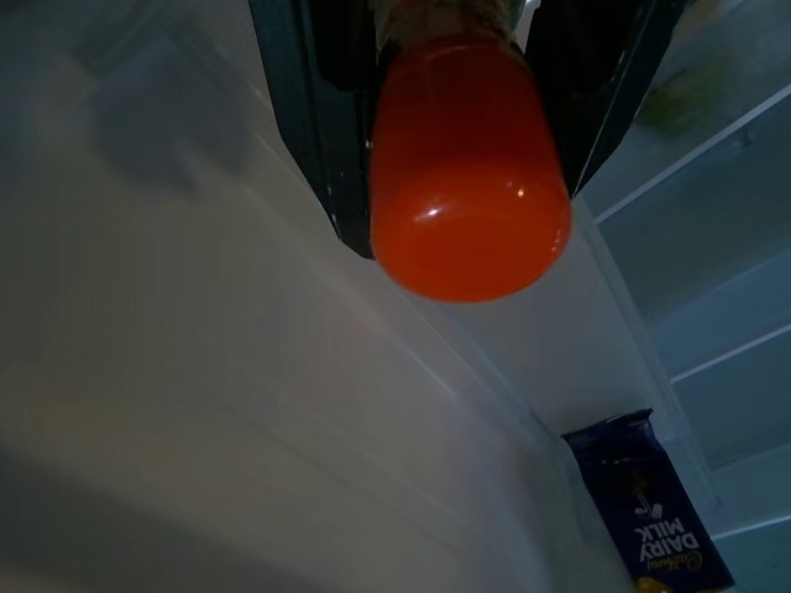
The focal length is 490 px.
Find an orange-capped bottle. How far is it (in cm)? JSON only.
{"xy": [467, 173], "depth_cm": 6.2}
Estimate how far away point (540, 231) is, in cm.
6.5
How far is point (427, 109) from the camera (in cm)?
6.5
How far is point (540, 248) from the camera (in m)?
0.07
